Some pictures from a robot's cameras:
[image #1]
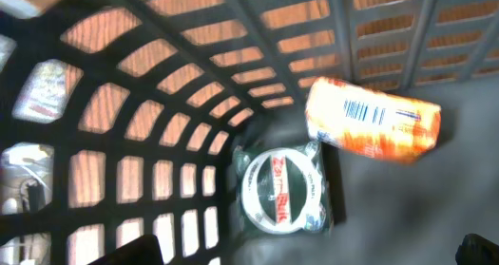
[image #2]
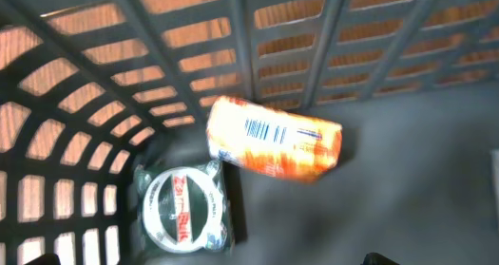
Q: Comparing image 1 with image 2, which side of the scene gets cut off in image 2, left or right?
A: Left
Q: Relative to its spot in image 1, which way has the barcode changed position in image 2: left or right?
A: Left
